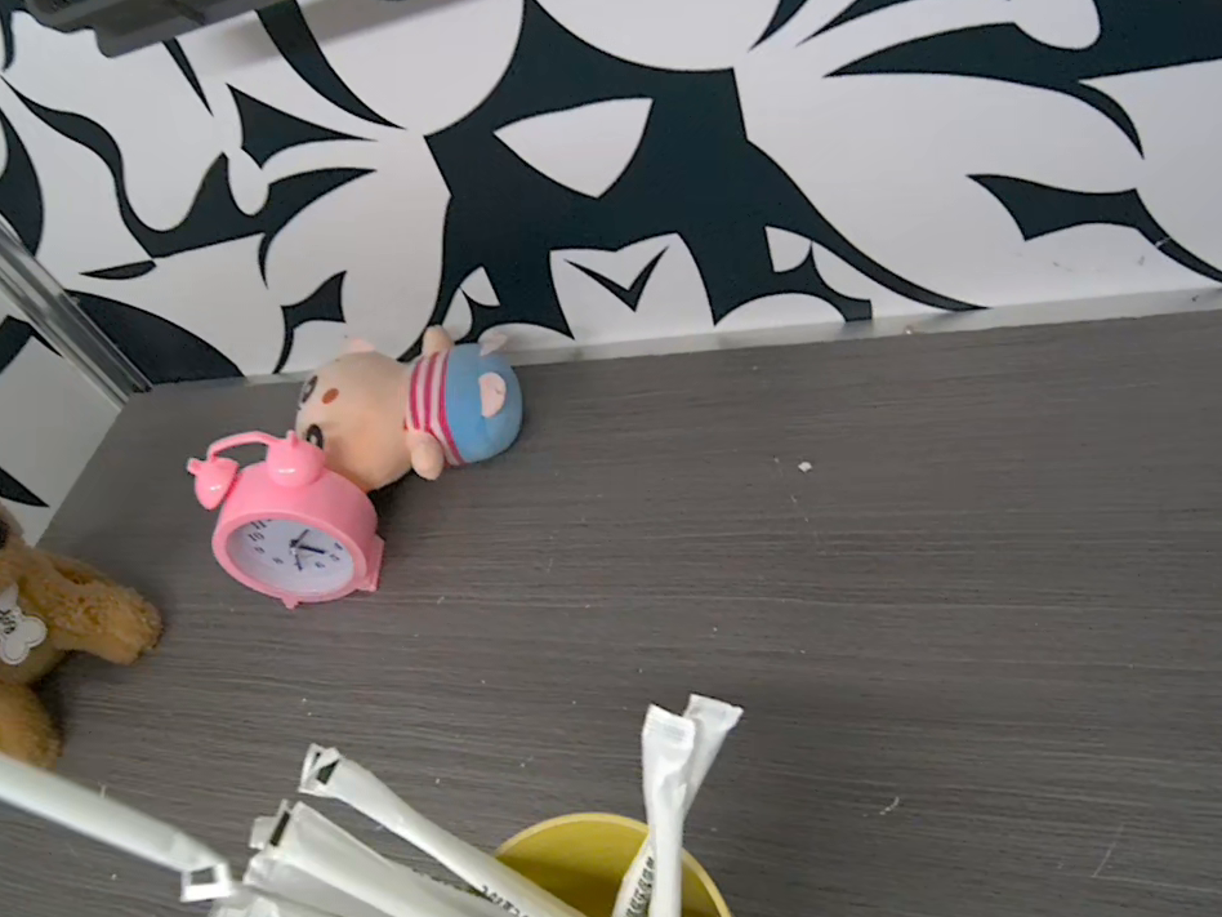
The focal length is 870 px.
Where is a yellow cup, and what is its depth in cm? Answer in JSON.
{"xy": [571, 850], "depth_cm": 32.2}
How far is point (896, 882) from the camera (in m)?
0.404
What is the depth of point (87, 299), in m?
0.848
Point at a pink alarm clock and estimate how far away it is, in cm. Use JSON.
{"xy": [297, 522], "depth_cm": 56.9}
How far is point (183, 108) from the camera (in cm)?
65.0
